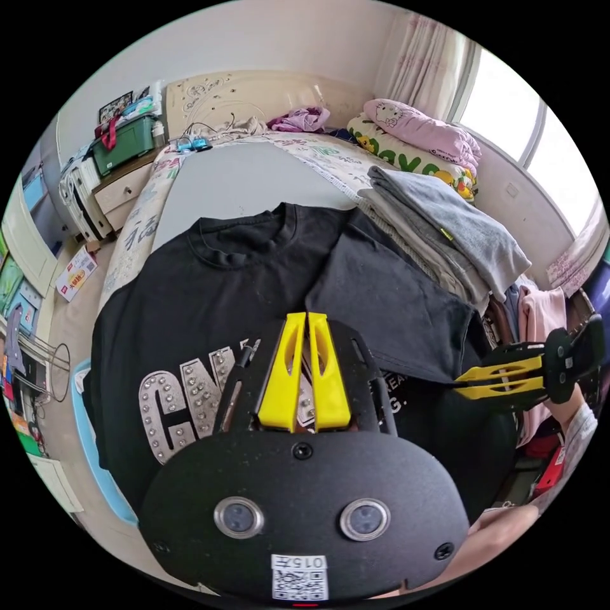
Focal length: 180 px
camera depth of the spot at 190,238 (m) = 0.25
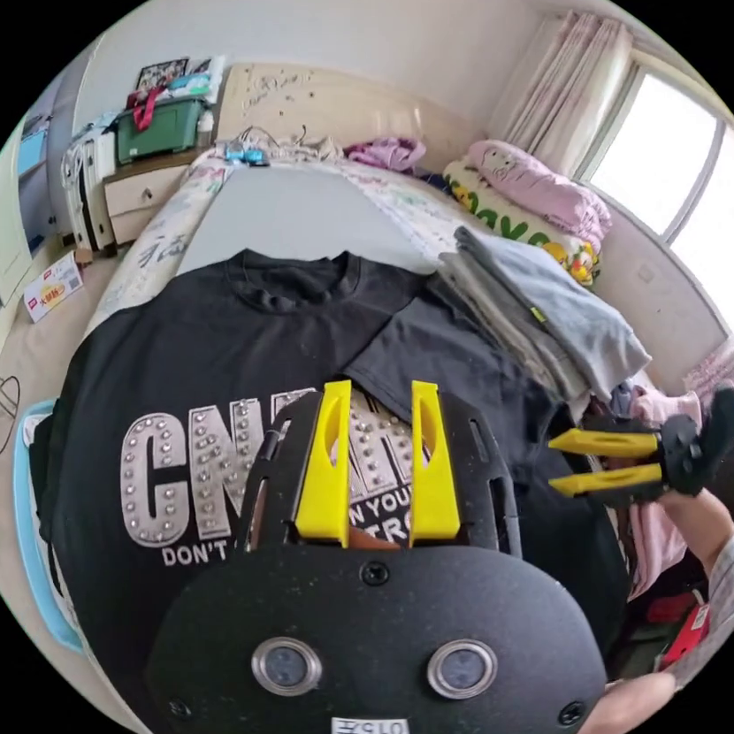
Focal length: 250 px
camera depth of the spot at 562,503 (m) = 0.19
